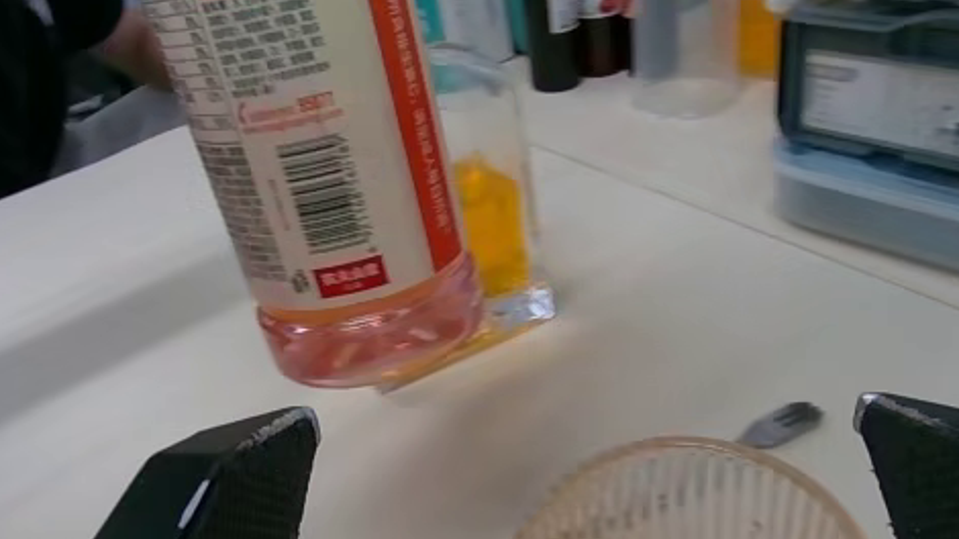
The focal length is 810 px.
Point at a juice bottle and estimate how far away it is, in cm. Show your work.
Pixel: (315, 129)
Edges: (199, 151), (427, 73)
Apparent size = √((427 - 199)² + (151 - 73)²) = 241 px
True size ≈ 6.2 cm
Depth = focal length × true size / apparent size = 810 × 6.2 / 241 = 20.8 cm
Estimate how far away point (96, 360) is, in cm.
39.3
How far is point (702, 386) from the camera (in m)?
0.321
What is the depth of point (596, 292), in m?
0.382
